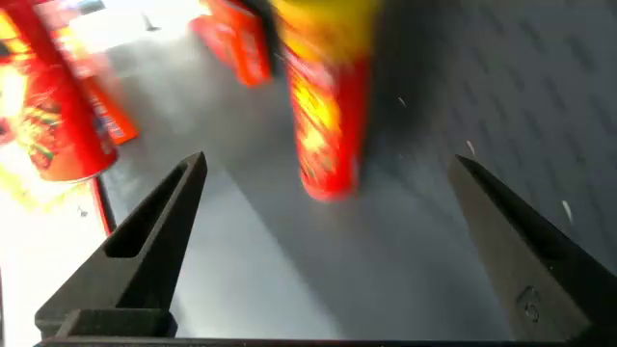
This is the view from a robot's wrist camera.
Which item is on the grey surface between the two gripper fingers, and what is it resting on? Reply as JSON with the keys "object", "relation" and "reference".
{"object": "red and yellow cylinder", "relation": "on", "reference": "grey surface"}

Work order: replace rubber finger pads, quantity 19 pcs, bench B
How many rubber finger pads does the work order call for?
The work order calls for 19 pcs.

which is nearer, point (415, 319) or the orange carton located at (236, 39)
point (415, 319)

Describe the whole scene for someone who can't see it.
A dark gripper with two open fingers points at a grey surface, where a few brightly coloured red, yellow and orange packaged items sit. The view is blurry, the left side is very bright, and a dark textured area fills the upper right.

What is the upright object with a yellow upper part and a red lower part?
It looks like a slim cylindrical can or canister, though it is too blurry to read its label.

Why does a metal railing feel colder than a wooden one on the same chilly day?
Metal conducts heat away from your hand faster than wood does, so it feels colder even at the same temperature.

